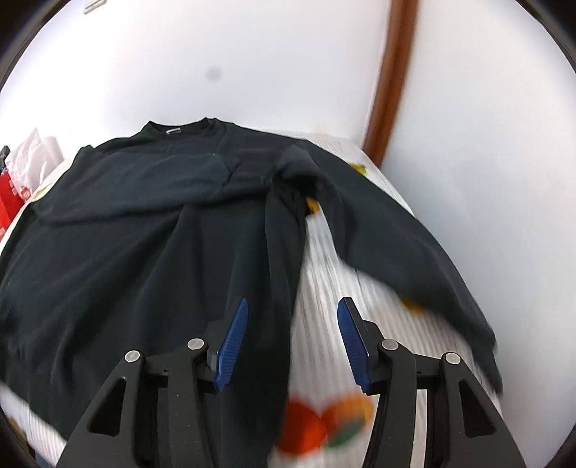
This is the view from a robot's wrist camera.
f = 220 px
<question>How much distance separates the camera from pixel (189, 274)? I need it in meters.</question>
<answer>about 0.180 meters</answer>
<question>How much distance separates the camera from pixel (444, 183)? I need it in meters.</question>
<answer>about 0.330 meters</answer>
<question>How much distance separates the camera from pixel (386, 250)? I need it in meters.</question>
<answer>about 0.235 meters</answer>
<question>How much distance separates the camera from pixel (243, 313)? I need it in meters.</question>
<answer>about 0.103 meters</answer>
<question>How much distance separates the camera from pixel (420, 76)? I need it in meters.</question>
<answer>about 0.320 meters</answer>
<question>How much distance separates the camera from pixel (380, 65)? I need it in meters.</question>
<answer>about 0.384 meters</answer>
